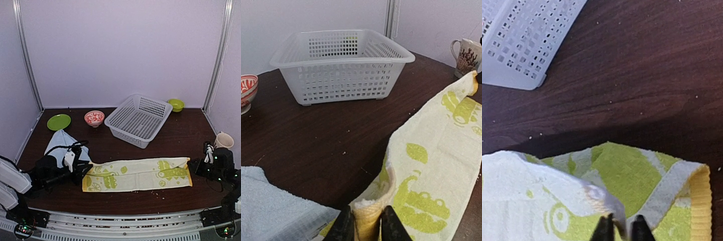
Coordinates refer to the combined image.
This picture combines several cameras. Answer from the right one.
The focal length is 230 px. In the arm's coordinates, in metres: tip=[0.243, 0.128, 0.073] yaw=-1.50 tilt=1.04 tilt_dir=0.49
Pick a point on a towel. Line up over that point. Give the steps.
Towel: pixel (533, 201)
Going straight down, the gripper lands at: (676, 219)
Offset right in the picture ≈ -0.156 m
Offset up in the picture ≈ 0.015 m
Picture right, in the arm's axes = (cos(yaw), sin(yaw)) = (cos(-1.50), sin(-1.50)) = (0.071, -0.997)
Picture up, in the arm's axes = (-sin(yaw), cos(yaw)) = (0.997, 0.071)
Move = offset right · picture right + offset up · picture up = -0.156 · (0.071, -0.997) + 0.015 · (0.997, 0.071) = (0.004, 0.157) m
Goal = tip + move = (0.243, 0.128) + (0.004, 0.157) = (0.247, 0.285) m
Distance to move = √(0.004² + 0.157²) = 0.157 m
Lined up to begin with (within 0.02 m)? 0.157 ≥ 0.02, so no
